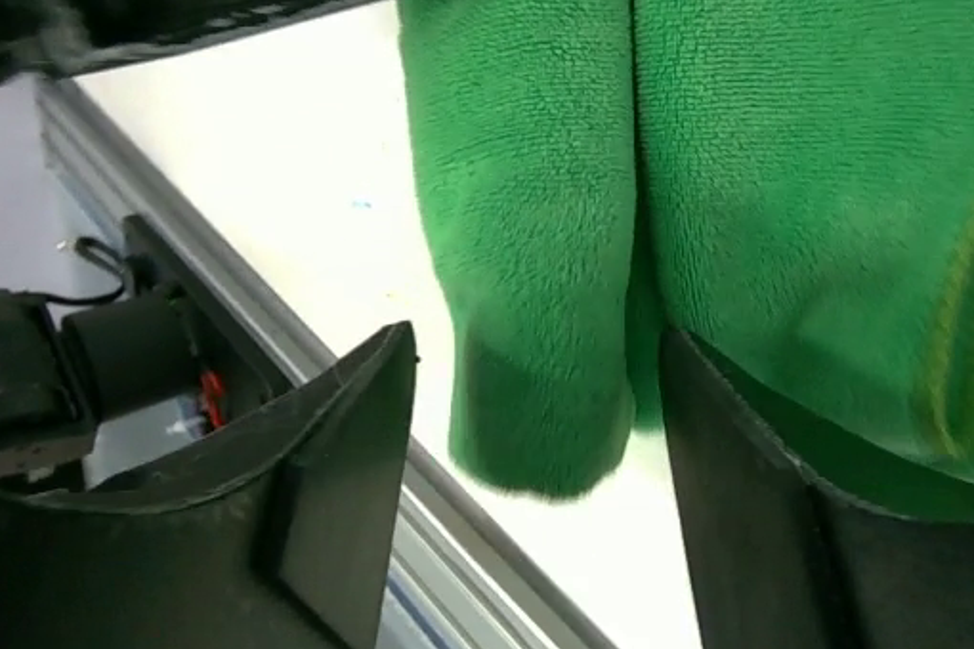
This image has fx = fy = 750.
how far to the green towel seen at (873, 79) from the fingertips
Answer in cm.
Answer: roughly 7.8 cm
